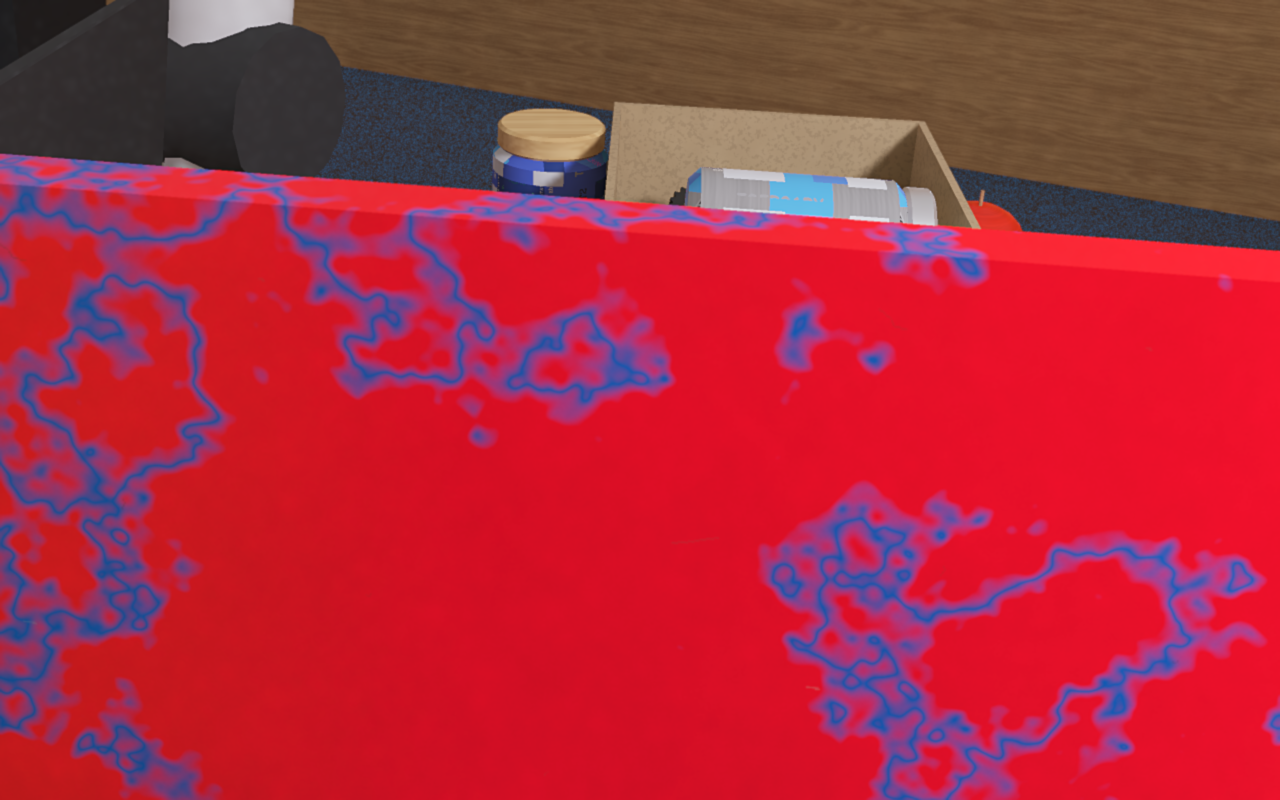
Which is nearer in depth, pixel (300,94) or pixel (363,54)?
Pixel (300,94) is the nearer one.
Find the depth of pixel (648,535).
Pixel (648,535) sits about 15.0 inches away.
Of pixel (304,166) and pixel (834,106), which sits deeper in the scene?
Looks like pixel (834,106).
Estimate depth: pixel (291,159).
Close to 38.2 inches.
Q: distance between pixel (304,166) and pixel (854,161)?
It comes to 13.8 inches.
dist pixel (300,94) to pixel (648,535)?
Best guess: 25.8 inches.
Find the real distance, not the image one, between pixel (291,159) and pixel (363,54).
roughly 128.2 inches
How far back from the lens is pixel (854,161)?
I'd say 40.2 inches.
